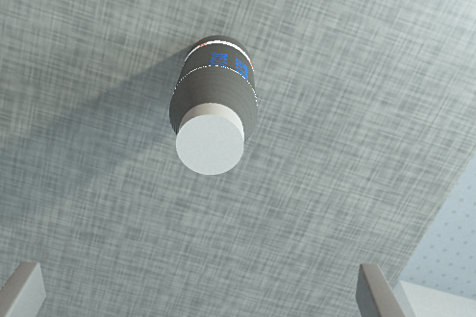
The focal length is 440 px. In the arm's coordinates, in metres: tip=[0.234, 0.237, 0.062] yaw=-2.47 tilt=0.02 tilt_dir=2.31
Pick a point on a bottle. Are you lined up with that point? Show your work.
Bottle: at (213, 105)
Where the gripper would land: (212, 149)
Gap right in the picture ≈ 0.000 m
Gap up in the picture ≈ 0.016 m
Picture right, in the arm's axes = (cos(yaw), sin(yaw)) = (cos(-2.47), sin(-2.47)) = (-0.783, -0.622)
Picture up, in the arm's axes = (-sin(yaw), cos(yaw)) = (0.622, -0.783)
Move = gap right * picture right + gap up * picture up = 0.000 * (-0.783, -0.622) + 0.016 * (0.622, -0.783) = (0.010, -0.013) m
New position = tip + move = (0.234, 0.237) + (0.010, -0.013) = (0.244, 0.224) m
Distance to move = sqrt(0.010^2 + (-0.013)^2) = 0.016 m
Lined up (within 0.02 m)? 0.016 < 0.02, so yes
